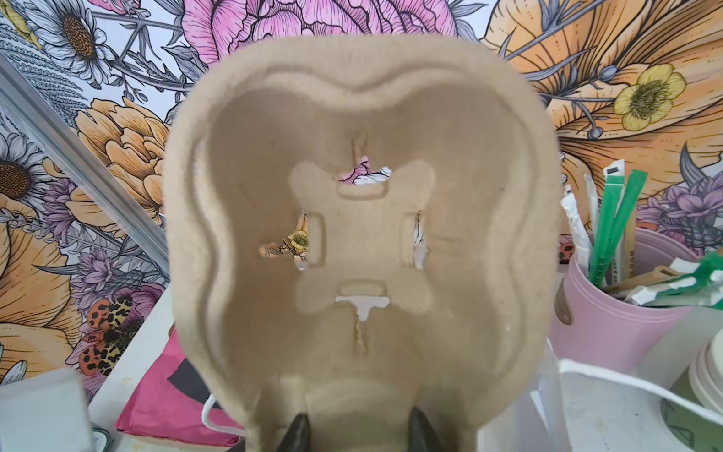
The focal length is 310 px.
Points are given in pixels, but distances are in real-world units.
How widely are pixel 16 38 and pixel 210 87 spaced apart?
62.3cm

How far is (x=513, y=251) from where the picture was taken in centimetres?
8.4

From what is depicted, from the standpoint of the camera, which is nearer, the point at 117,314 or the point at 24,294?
the point at 24,294

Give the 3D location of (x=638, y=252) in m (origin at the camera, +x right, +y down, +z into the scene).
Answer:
(0.315, 0.029, 0.352)

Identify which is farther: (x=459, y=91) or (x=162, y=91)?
(x=162, y=91)

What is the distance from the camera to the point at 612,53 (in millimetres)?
330

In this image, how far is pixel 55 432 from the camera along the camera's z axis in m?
0.092

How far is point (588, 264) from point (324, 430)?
0.352 metres

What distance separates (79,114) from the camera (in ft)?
1.725

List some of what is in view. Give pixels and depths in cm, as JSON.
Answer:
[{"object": "pink cup", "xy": [617, 338], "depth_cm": 32.0}, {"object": "pulp carrier", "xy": [356, 104], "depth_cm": 8.7}]

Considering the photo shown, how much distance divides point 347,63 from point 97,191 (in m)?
0.729

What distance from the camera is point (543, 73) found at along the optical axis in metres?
0.354

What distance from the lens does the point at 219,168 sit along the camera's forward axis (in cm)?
8.8

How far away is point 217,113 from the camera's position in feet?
0.279

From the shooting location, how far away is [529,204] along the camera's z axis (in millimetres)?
83

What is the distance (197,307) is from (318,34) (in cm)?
37.2

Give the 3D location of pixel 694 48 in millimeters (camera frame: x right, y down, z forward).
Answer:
(320, -159, 315)

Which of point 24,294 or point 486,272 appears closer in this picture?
point 486,272
